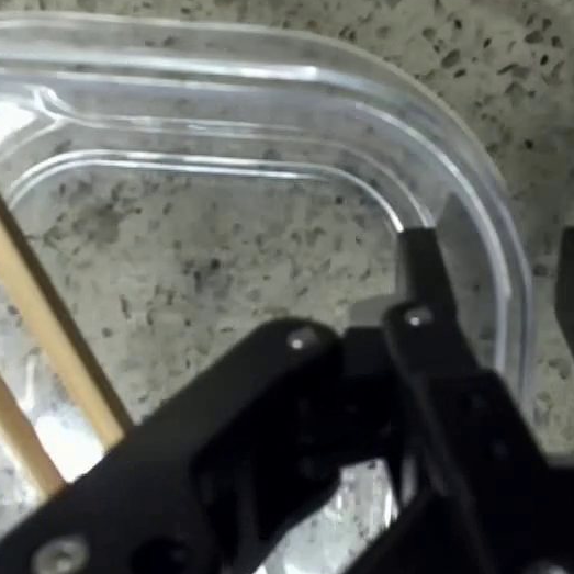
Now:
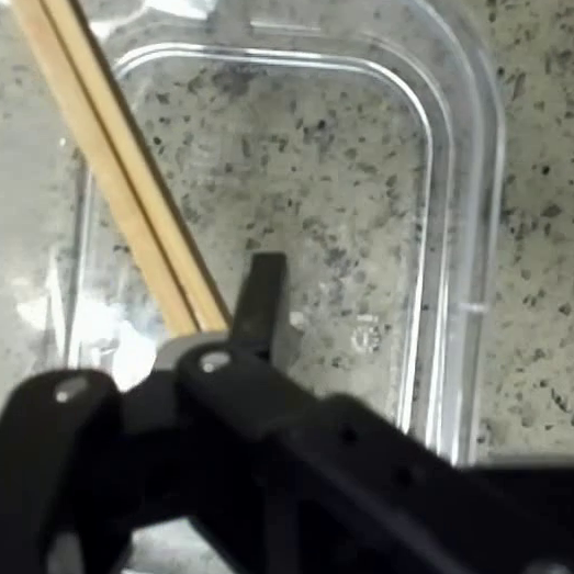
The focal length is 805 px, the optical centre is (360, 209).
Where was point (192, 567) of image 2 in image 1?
out of view
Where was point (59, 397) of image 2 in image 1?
on the gripper
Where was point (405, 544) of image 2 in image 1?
on the gripper
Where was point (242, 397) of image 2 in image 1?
on the gripper
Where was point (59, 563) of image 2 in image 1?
on the gripper
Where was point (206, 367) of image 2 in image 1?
on the gripper
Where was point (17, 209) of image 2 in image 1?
out of view
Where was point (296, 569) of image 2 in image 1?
on the gripper
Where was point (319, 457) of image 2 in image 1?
on the gripper
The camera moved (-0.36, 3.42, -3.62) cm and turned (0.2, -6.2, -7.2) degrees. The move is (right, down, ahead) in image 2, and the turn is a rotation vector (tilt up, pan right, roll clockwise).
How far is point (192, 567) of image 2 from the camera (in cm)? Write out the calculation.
Match in image 1: out of view, so can't triangulate
Depth ≈ 23.8 cm
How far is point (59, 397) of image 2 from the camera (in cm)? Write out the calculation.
Match in image 1: it moves with the camera, so can't triangulate
Depth ≈ 10.6 cm
